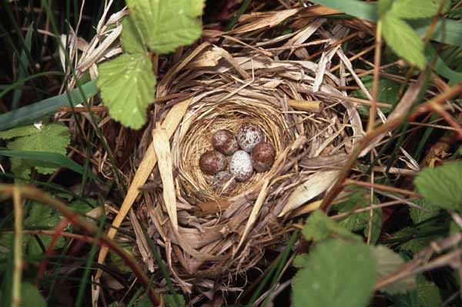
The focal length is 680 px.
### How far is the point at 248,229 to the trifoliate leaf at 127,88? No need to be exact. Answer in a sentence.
A straight line from the point at 248,229 to the trifoliate leaf at 127,88 would be 11 centimetres long.

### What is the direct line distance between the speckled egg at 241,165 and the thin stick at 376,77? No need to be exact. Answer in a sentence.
Measured in 3D, the distance from the speckled egg at 241,165 to the thin stick at 376,77 is 17 centimetres.

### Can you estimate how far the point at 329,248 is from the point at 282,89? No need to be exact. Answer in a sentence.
Going straight from the point at 282,89 to the point at 329,248 covers 17 centimetres.

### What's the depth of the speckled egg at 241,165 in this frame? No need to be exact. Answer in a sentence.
The speckled egg at 241,165 lies at roughly 49 centimetres from the camera.

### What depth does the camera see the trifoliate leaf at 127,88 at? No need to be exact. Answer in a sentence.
The depth of the trifoliate leaf at 127,88 is 35 centimetres.

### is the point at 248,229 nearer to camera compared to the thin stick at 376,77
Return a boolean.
false

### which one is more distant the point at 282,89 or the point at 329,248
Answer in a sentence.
Of the point at 282,89 and the point at 329,248, the one sitting further away is the point at 282,89.

